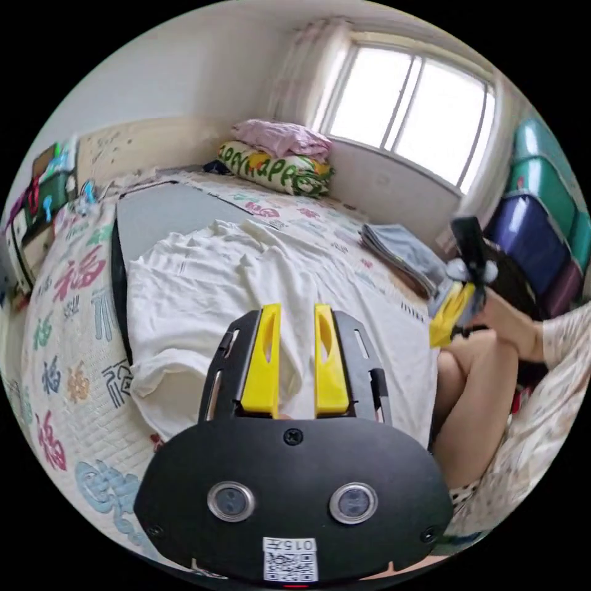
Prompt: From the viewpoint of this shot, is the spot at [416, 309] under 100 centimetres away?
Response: Yes

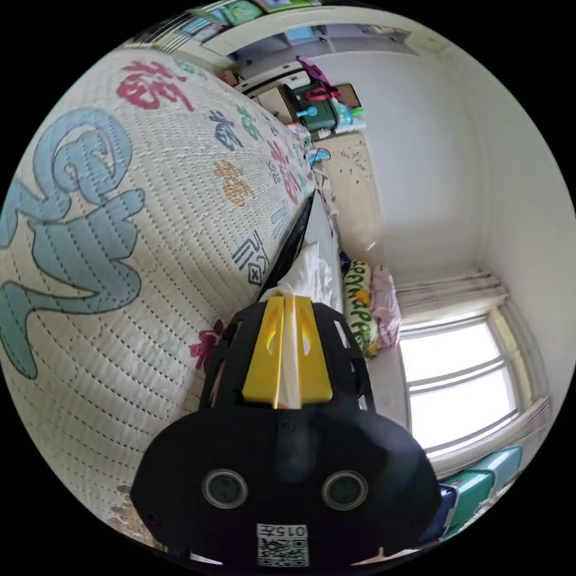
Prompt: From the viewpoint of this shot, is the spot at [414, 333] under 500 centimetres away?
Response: Yes

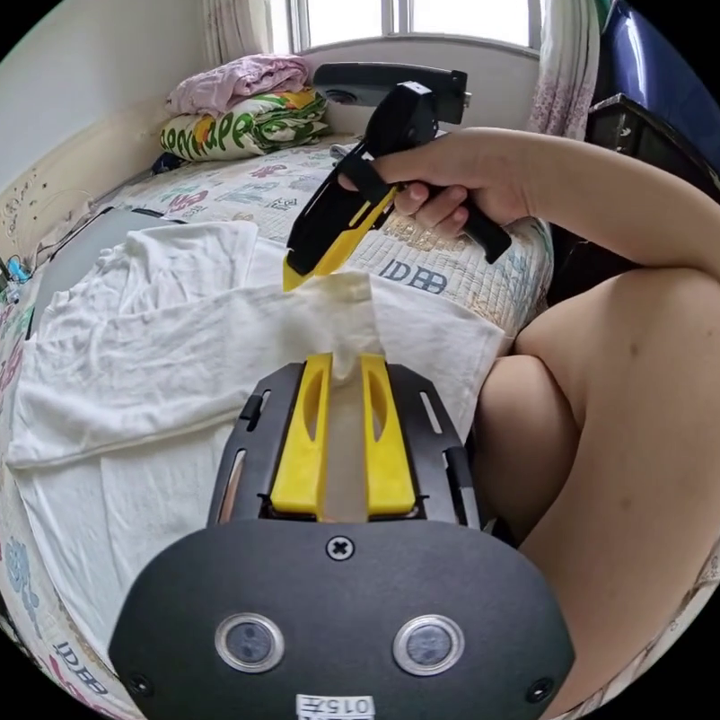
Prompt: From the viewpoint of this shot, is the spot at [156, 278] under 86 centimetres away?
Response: Yes

